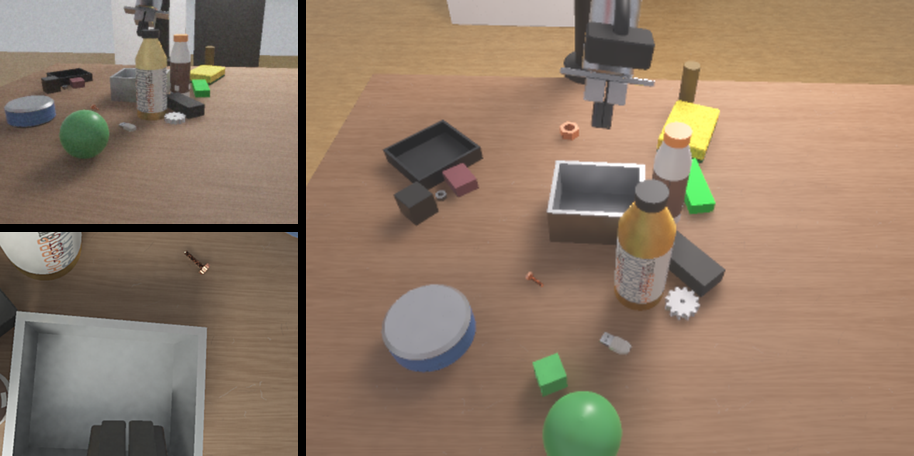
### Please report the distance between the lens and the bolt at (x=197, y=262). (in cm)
23.9

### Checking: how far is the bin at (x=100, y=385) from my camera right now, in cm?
21.6

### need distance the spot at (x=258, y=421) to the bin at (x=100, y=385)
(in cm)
12.7

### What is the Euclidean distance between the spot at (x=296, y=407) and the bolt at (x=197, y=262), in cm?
13.9

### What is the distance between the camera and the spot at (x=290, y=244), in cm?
26.5

